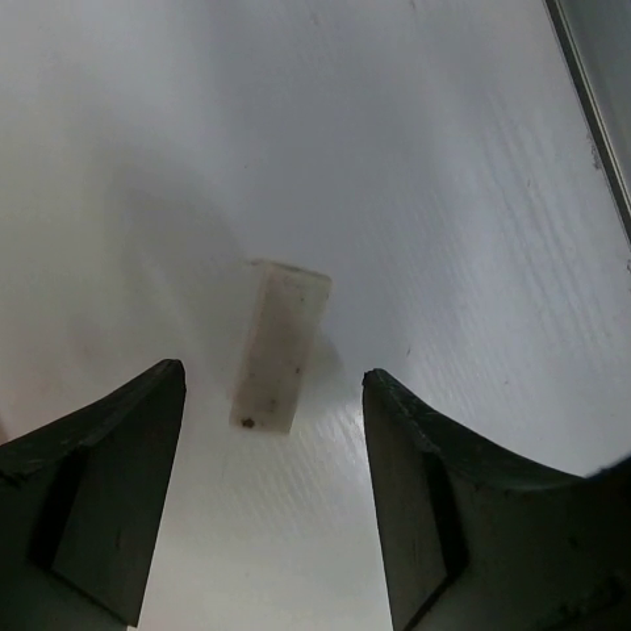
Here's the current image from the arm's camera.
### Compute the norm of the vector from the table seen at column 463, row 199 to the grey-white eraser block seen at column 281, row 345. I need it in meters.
0.07 m

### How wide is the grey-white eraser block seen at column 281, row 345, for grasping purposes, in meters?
0.02 m

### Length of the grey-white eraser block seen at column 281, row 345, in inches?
2 in

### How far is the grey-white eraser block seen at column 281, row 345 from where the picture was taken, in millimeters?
161 mm

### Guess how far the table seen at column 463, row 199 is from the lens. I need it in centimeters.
16 cm

